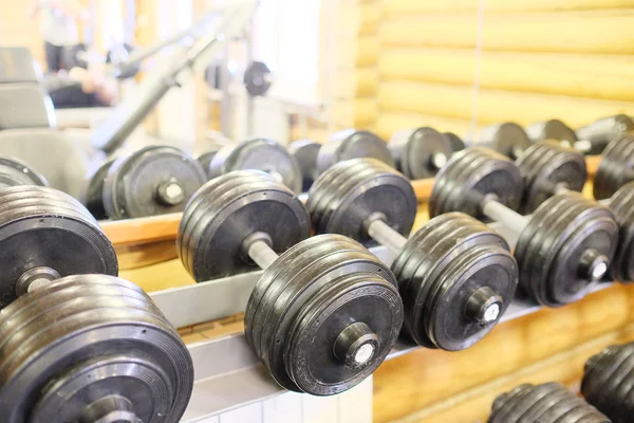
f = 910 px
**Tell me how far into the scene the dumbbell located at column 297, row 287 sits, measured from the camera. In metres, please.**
1.262 metres, roughly.

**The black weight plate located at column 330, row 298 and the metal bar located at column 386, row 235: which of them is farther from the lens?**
The farther one is the metal bar.

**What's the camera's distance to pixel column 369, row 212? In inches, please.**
Depth: 64.4 inches.

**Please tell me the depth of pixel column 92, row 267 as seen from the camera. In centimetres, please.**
Roughly 132.7 centimetres from the viewpoint.

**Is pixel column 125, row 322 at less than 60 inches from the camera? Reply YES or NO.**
YES

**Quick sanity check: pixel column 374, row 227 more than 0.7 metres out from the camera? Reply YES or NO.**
YES

